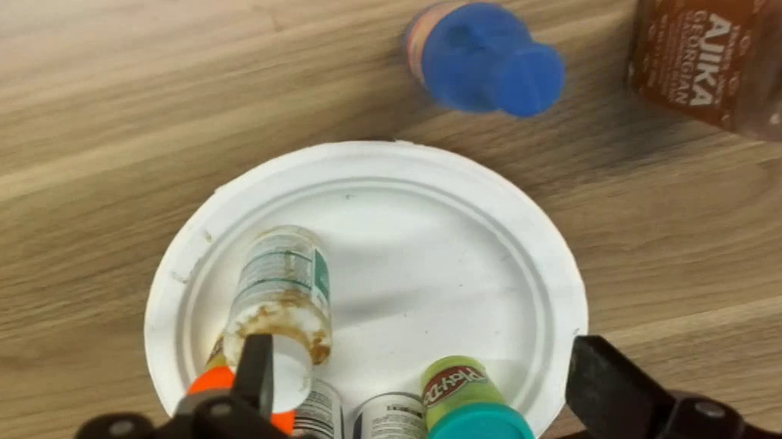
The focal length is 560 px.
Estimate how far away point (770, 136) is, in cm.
16.6
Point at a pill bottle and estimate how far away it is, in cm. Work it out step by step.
Pixel: (279, 307)
Edge pixels: (232, 304), (330, 331)
Size in pixels = sqrt((330 - 232)^2 + (331 - 304)^2) = 102 px
Physical size: about 3.9 cm
Depth = focal length * physical size / size in pixels = 560 * 3.9 / 102 = 21.4 cm
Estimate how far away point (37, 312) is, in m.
0.294
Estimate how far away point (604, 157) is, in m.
0.254
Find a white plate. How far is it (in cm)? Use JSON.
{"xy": [455, 275], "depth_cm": 28.1}
